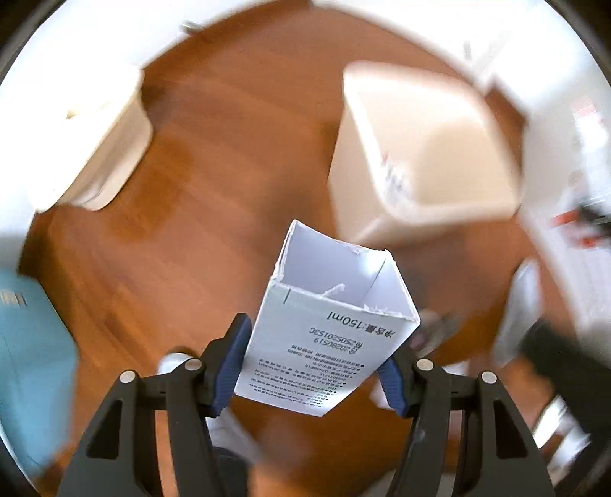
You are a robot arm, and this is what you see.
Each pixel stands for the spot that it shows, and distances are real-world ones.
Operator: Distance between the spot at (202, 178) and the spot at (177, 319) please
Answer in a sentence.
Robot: The Euclidean distance from the spot at (202, 178) to the spot at (177, 319) measures 0.328 meters.
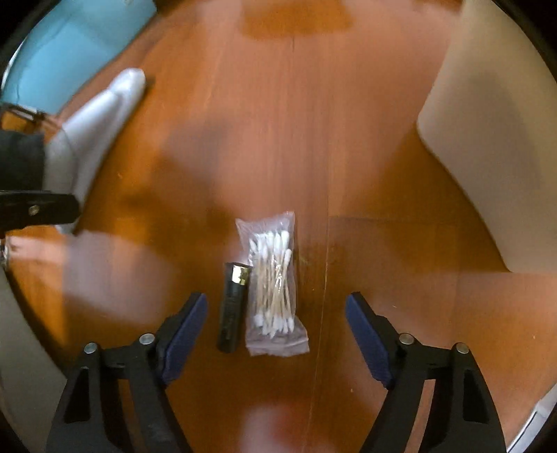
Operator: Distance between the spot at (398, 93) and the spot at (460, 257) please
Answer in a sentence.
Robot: The Euclidean distance from the spot at (398, 93) to the spot at (460, 257) measures 0.198 meters.
